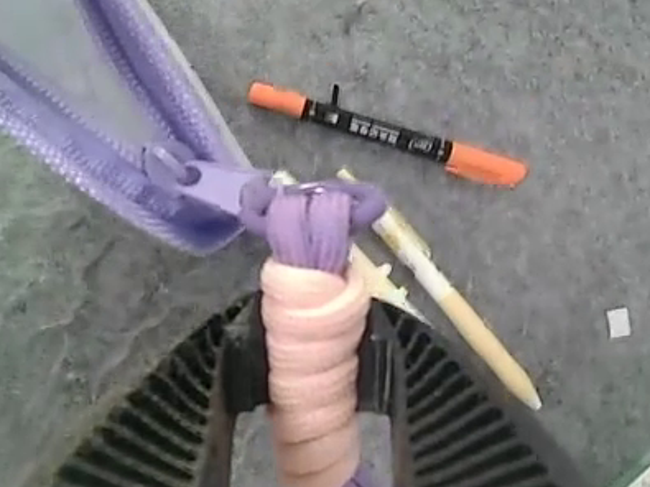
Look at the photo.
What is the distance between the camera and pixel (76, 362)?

32.1 centimeters

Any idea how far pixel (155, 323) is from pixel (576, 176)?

22.5 centimeters

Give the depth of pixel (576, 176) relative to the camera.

38.8 centimeters

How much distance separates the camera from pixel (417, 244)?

35.8 centimeters

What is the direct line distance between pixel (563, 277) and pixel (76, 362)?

23.2 centimeters

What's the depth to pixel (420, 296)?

35.8 centimeters

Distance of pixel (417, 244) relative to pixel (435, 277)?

1.8 centimeters

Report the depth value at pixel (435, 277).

35.8 centimeters

